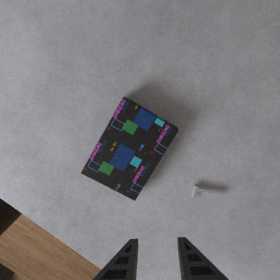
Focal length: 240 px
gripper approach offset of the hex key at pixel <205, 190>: 16.7 centimetres
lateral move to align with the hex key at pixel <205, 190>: right: 6.1 centimetres
